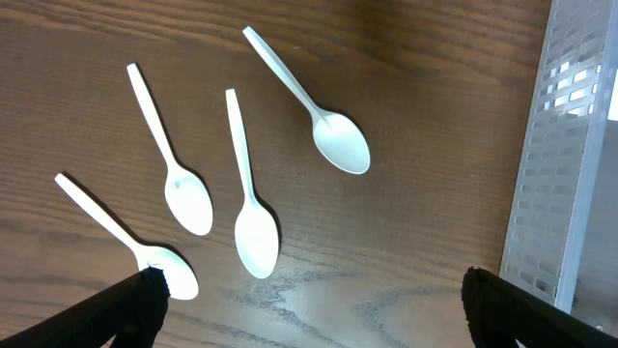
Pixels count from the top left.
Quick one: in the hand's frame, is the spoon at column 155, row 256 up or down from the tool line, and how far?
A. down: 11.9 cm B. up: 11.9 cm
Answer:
A.
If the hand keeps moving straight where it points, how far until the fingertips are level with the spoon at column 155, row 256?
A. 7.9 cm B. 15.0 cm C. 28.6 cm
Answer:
B.
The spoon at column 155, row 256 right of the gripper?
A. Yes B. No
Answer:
B.
